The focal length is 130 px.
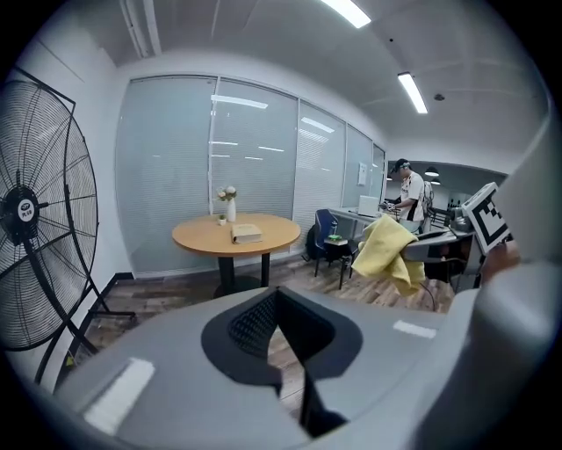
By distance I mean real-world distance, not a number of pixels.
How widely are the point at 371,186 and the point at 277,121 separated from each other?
2.793m

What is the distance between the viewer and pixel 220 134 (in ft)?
3.936

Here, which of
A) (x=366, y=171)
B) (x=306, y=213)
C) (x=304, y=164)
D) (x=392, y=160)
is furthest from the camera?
(x=392, y=160)

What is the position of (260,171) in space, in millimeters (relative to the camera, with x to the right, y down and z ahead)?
(-222, -624, 1520)

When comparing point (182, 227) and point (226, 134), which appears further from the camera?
point (226, 134)

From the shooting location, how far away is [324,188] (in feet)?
6.760

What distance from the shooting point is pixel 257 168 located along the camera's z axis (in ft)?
4.905

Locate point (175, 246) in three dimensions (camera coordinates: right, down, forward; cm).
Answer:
(-116.7, 25.7, 126.1)

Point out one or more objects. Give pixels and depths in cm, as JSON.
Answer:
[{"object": "book", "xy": [245, 233], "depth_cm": 70.7}]

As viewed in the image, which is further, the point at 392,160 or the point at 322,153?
the point at 392,160

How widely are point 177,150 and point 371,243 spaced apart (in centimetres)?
164.3

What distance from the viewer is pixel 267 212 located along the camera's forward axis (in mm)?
1699

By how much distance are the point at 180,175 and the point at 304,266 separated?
1.882 metres

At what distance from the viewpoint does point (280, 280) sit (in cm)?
149.7

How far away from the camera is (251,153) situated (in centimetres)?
141.4

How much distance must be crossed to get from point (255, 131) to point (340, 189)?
1.720 metres

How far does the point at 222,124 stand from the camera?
1.176 metres

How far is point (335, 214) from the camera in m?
2.042
